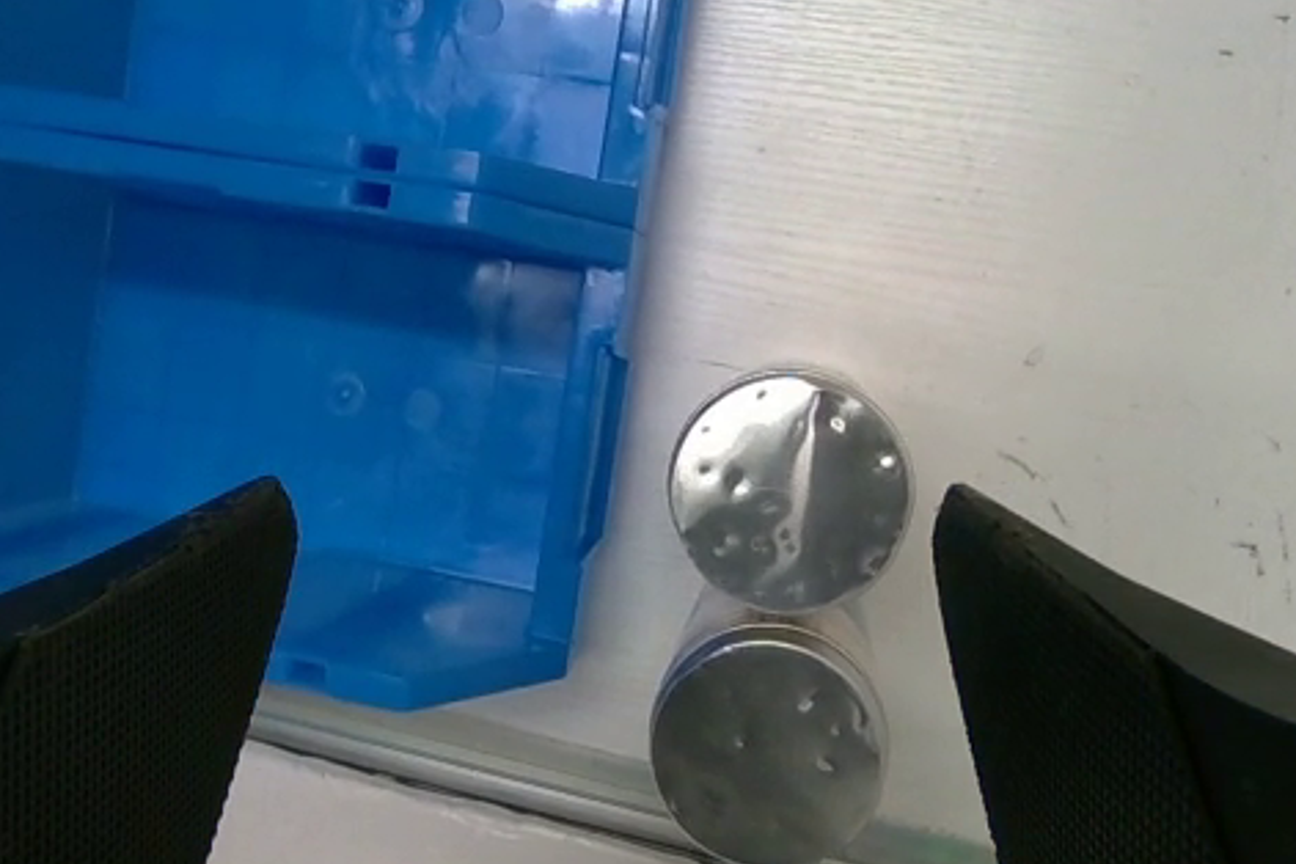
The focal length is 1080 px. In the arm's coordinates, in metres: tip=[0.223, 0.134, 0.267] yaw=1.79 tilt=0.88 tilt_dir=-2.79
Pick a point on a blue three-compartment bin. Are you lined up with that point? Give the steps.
Blue three-compartment bin: at (273, 39)
Going straight down, the gripper lands at: (701, 451)
Error right in the picture ~ -0.186 m
Error up in the picture ~ 0.149 m
Picture right, in the arm's axes = (cos(yaw), sin(yaw)) = (cos(1.79), sin(1.79)) = (-0.217, 0.976)
Picture up, in the arm's axes = (-sin(yaw), cos(yaw)) = (-0.976, -0.217)
Move = error right * picture right + error up * picture up = -0.186 * (-0.217, 0.976) + 0.149 * (-0.976, -0.217) = (-0.105, -0.214) m
Goal = tip + move = (0.223, 0.134) + (-0.105, -0.214) = (0.118, -0.080) m
Length of the move = sqrt((-0.105)**2 + (-0.214)**2) = 0.238 m
Lined up (within 0.02 m)? 0.238 >= 0.02, so no
